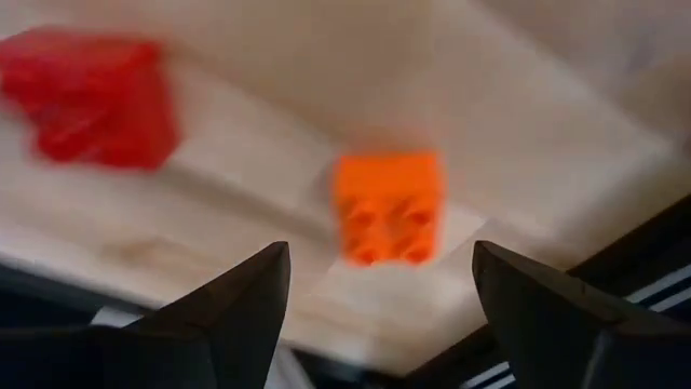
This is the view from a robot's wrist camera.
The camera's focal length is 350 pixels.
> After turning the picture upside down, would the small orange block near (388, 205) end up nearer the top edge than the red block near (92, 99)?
yes
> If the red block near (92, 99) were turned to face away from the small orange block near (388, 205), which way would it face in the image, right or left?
left
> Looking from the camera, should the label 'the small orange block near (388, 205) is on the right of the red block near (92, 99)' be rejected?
no
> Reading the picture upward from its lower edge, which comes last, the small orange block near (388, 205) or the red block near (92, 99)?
the red block
